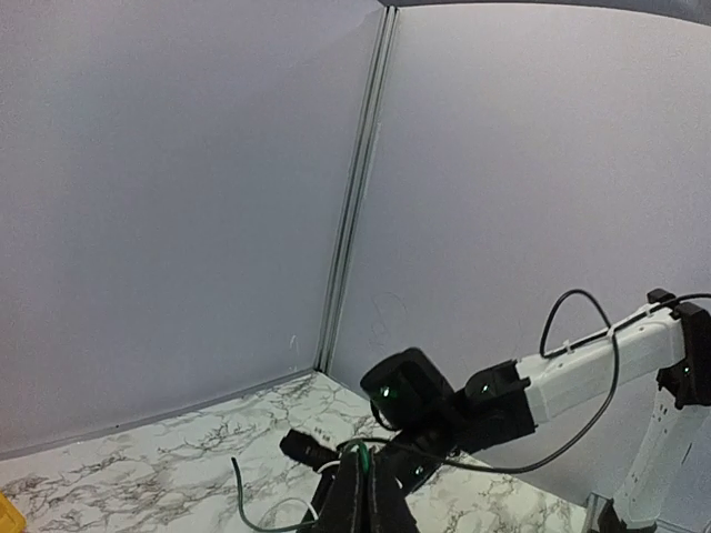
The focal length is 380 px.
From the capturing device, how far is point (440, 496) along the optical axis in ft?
1.823

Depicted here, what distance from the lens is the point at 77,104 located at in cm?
38.1

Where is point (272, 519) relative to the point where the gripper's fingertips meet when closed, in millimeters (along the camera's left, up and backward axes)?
(131, -300, -360)

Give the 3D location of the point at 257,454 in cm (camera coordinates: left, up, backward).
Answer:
(18.2, -31.2, -58.2)

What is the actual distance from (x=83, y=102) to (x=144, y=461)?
1.818ft

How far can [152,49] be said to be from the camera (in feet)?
1.429

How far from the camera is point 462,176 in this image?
0.721 metres

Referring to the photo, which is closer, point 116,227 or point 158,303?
point 116,227

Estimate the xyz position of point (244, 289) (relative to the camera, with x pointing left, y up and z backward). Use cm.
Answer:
(23.3, -3.0, -72.1)

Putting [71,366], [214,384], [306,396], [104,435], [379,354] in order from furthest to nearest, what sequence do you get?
1. [379,354]
2. [306,396]
3. [214,384]
4. [104,435]
5. [71,366]

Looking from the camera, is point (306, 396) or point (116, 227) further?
point (306, 396)

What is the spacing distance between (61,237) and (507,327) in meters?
0.779

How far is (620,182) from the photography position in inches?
20.90

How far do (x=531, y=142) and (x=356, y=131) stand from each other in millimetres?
403

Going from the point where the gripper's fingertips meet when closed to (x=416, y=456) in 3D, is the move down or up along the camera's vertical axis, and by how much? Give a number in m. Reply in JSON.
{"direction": "down", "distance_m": 0.131}

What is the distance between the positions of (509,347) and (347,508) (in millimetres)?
691

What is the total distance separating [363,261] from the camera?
895mm

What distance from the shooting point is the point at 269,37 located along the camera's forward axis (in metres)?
0.580

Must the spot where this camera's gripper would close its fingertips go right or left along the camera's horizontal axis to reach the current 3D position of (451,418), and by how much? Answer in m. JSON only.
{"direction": "right", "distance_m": 0.087}

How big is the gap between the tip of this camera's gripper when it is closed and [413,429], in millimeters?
291

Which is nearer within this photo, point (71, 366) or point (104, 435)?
point (71, 366)

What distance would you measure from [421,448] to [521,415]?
105mm

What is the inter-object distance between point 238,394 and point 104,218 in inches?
18.00

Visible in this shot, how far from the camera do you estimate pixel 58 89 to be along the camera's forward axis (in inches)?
13.79

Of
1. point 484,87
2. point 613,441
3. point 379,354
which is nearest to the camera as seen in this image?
point 613,441

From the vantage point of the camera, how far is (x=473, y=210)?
2.340 ft

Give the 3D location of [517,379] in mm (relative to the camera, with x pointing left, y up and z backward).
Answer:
(-153, -104, -341)
